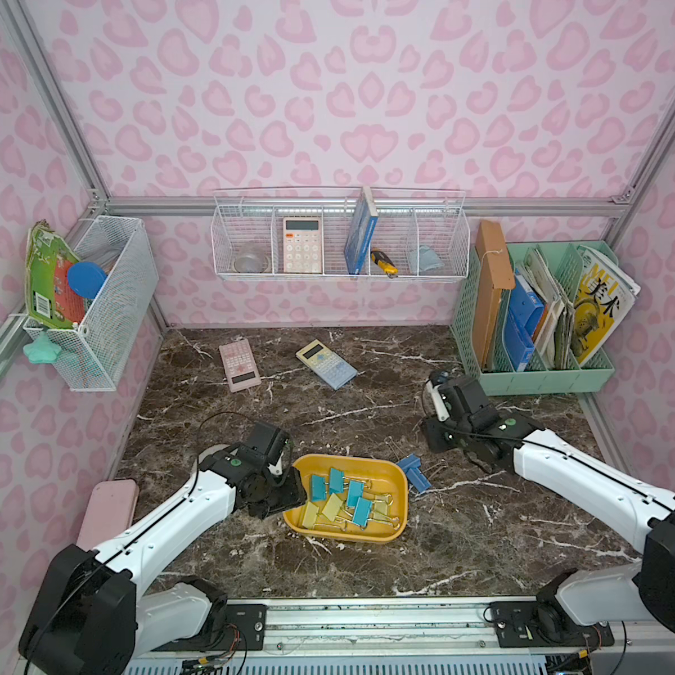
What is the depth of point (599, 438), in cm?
101.5
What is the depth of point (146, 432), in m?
1.014
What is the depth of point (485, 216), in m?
1.018
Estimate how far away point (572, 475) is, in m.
0.517
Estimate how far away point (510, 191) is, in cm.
97.1
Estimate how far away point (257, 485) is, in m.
0.630
